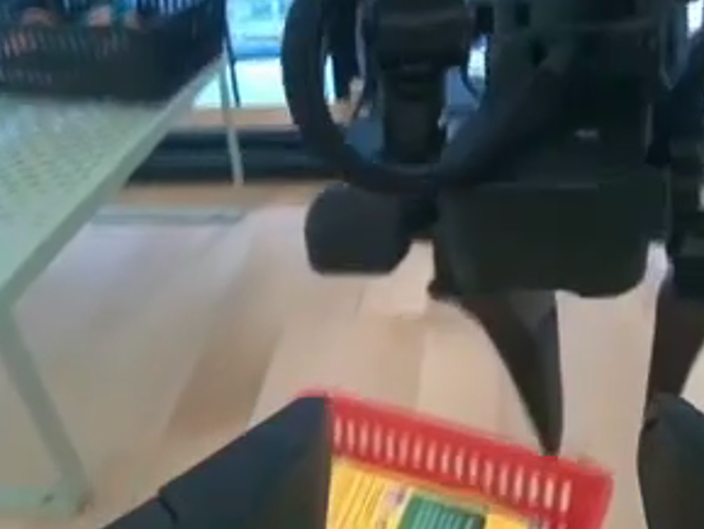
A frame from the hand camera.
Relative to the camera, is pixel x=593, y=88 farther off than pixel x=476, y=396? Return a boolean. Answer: False
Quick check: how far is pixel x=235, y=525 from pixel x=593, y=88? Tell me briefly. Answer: Roughly 15.2 cm in a straight line.
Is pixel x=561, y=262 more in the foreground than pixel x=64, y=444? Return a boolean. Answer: True
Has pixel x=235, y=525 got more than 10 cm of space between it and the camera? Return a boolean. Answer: False
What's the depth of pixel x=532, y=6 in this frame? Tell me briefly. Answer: Maybe 19.0 cm.
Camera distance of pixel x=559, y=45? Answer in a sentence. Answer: I'd say 18.6 cm.
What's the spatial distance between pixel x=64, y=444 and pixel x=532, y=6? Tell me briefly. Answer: Straight line: 31.2 cm.
